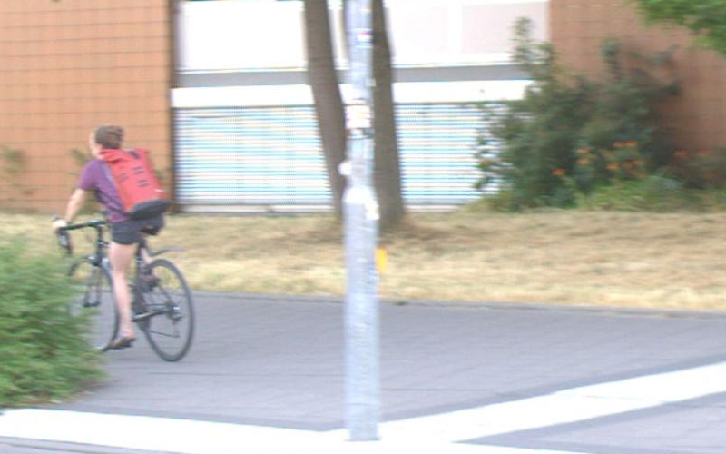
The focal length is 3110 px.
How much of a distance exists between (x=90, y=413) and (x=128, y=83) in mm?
25447

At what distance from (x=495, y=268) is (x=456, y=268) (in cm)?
47

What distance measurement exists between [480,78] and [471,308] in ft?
56.9

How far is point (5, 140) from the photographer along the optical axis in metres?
44.3

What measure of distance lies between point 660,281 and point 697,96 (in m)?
15.2

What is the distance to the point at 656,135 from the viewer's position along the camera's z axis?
38058mm

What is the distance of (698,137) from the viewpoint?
38.7 meters

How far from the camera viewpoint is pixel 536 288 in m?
23.8

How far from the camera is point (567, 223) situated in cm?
3077

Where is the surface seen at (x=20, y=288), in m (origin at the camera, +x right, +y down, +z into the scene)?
(-2.08, 0.37, 18.84)

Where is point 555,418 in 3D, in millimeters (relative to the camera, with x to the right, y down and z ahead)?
(1041, 1025, 16832)

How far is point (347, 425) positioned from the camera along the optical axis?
16.9 meters

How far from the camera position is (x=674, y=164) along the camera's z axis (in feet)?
123

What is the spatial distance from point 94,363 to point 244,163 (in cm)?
2357

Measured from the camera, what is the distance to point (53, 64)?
43.8 m

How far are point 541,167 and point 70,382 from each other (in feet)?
65.2

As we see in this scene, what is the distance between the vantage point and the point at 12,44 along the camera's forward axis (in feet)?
145

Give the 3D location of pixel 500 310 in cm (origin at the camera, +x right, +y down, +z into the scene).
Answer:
(100, 60, 2283)
